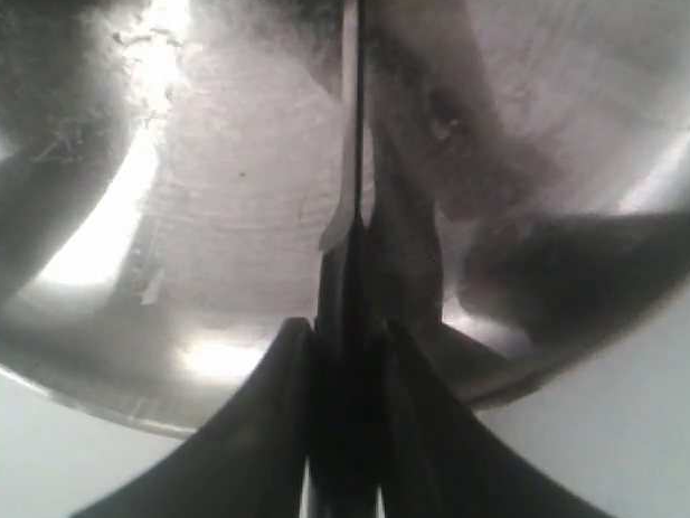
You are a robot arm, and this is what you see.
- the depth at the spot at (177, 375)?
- 14.6 cm
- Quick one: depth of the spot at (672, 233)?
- 12.2 cm
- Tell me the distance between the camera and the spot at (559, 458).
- 14.1 cm
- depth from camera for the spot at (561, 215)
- 12.6 cm
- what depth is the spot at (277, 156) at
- 13.3 cm
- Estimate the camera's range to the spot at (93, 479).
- 16.8 cm
